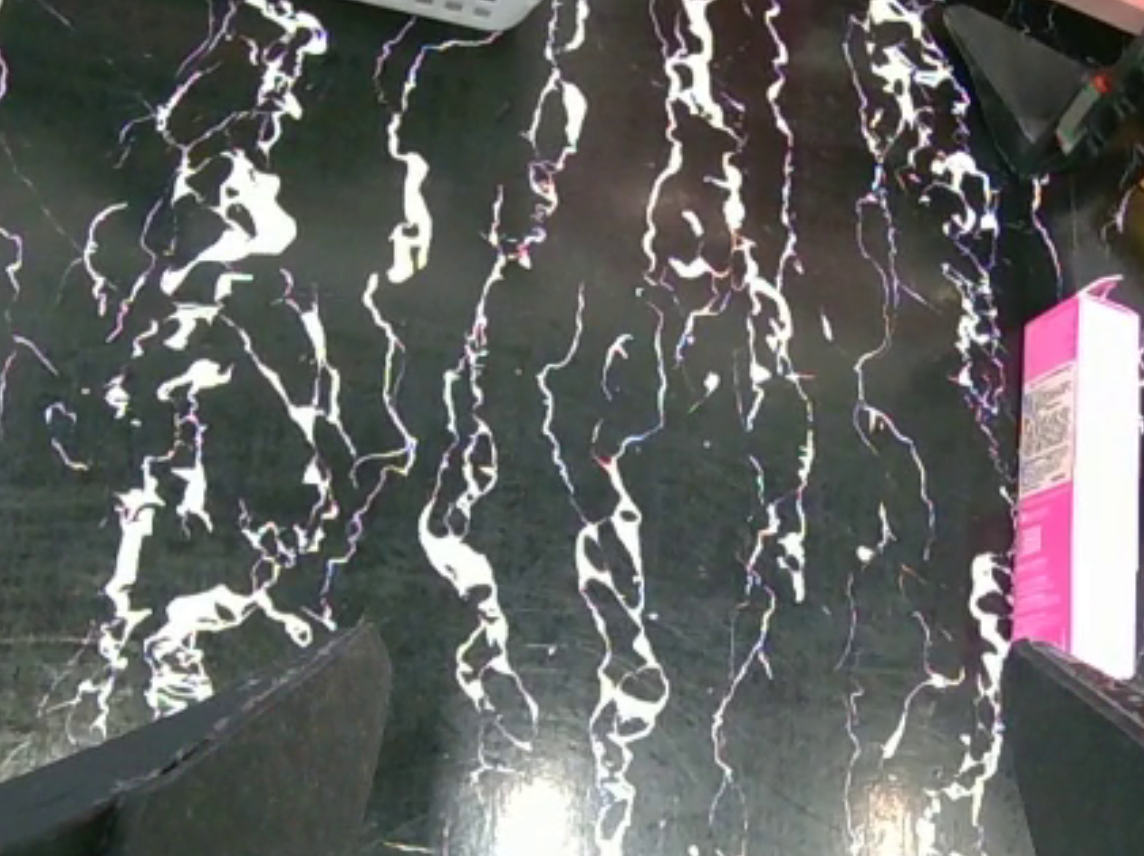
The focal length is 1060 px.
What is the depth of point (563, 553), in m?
0.377
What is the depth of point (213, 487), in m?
0.340
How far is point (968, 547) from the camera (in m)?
0.439
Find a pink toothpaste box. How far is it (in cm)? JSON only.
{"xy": [1074, 561], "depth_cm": 41.1}
